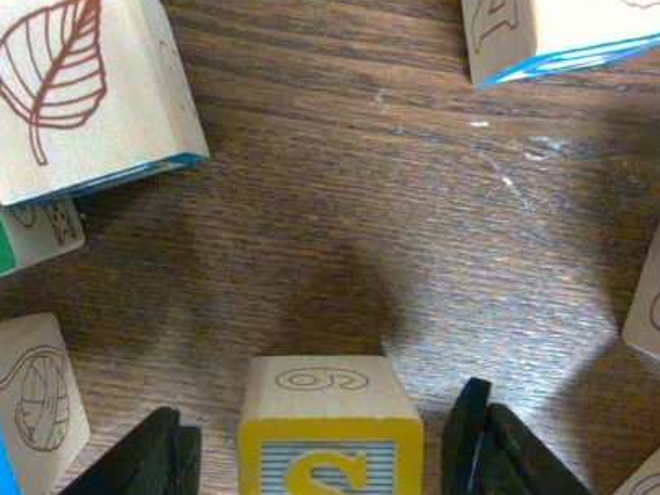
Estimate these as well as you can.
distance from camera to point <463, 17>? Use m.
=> The depth is 0.115 m.
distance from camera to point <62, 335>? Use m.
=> The depth is 0.114 m.
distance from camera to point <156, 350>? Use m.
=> The depth is 0.117 m.
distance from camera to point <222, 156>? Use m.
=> The depth is 0.114 m.
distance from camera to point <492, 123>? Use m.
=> The depth is 0.119 m.
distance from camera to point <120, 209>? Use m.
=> The depth is 0.112 m.
